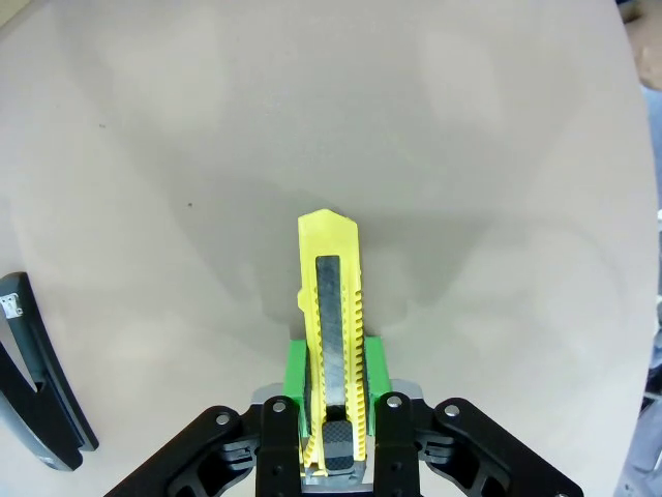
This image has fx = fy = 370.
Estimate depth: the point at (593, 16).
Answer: Around 0.117 m.
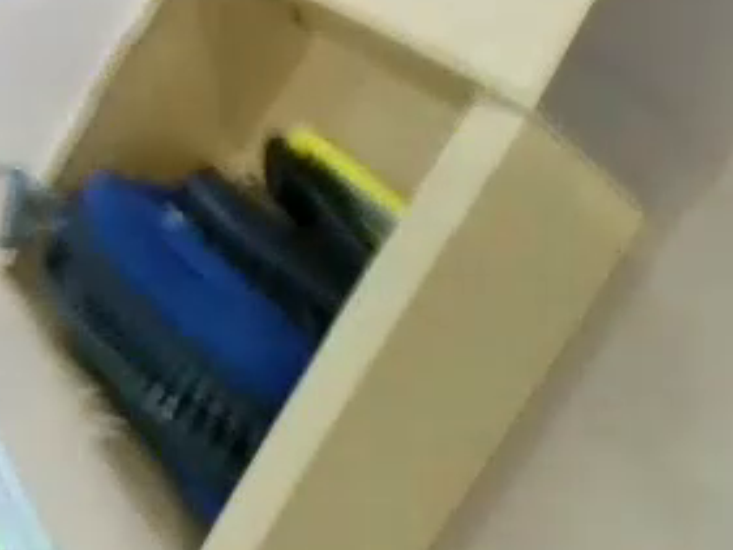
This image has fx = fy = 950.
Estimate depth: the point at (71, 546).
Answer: Around 0.488 m.
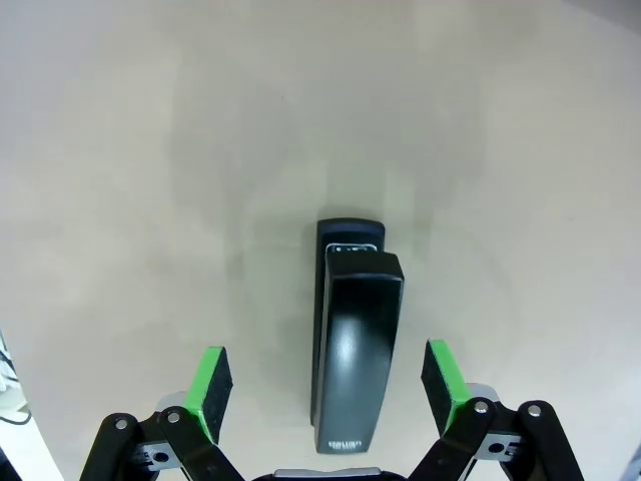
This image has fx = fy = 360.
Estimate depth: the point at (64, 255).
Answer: Around 0.171 m.
